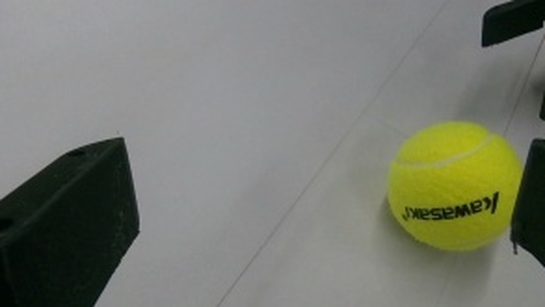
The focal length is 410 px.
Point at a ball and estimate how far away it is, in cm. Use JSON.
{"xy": [456, 186], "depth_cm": 18.2}
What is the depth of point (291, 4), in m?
0.335
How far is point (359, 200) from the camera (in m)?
0.238
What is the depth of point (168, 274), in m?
0.192
